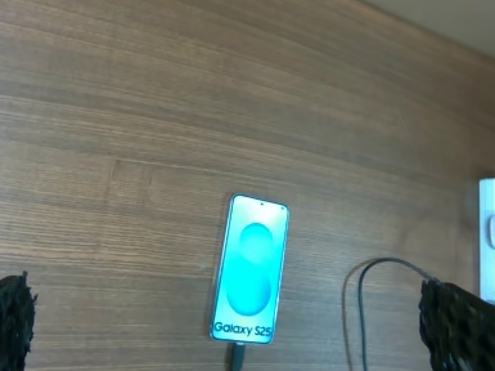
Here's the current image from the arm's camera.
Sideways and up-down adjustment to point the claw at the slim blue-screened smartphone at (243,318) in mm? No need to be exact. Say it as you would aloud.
Right nine millimetres; down two hundred sixty-four millimetres
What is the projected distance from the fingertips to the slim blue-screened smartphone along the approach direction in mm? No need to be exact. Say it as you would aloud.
Two hundred thirty-four millimetres
